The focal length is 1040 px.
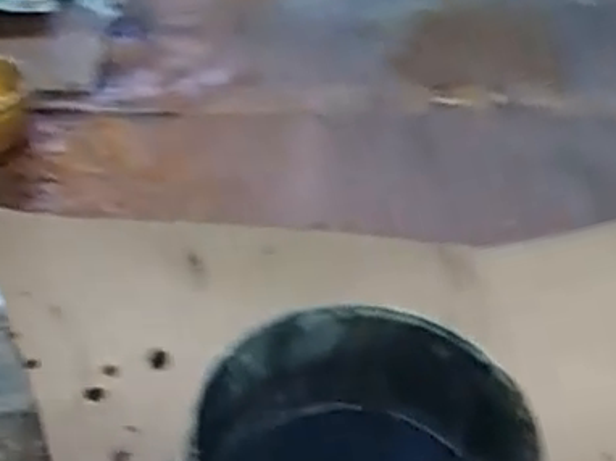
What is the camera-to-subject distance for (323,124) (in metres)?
0.997

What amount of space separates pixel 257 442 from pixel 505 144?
0.511 metres

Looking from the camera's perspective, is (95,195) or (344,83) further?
(344,83)

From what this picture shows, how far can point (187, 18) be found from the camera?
1113 millimetres

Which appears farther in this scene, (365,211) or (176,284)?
(365,211)

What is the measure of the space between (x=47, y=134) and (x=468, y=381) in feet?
1.731

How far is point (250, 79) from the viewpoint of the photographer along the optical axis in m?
1.037

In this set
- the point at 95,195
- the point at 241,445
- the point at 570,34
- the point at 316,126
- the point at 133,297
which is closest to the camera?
the point at 241,445

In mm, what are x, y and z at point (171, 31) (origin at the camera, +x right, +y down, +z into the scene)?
(-146, -214, 1101)

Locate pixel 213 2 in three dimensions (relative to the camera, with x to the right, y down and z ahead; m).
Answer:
(-0.104, -0.252, 1.134)

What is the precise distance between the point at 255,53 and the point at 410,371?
56.2 centimetres

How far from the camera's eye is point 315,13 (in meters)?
1.137

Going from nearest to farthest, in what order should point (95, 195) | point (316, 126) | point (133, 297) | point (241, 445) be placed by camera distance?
1. point (241, 445)
2. point (133, 297)
3. point (95, 195)
4. point (316, 126)

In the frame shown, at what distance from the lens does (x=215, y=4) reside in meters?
1.131

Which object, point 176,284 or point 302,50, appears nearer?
point 176,284

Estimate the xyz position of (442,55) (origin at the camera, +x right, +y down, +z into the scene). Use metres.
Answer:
(0.141, -0.184, 1.103)

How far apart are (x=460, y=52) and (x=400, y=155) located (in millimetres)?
163

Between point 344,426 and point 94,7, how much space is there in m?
0.587

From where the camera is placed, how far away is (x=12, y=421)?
48.8 centimetres

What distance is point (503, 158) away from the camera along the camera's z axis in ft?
3.355

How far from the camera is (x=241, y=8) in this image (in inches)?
44.17

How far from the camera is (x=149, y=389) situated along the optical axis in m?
0.751

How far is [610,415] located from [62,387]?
14.95 inches
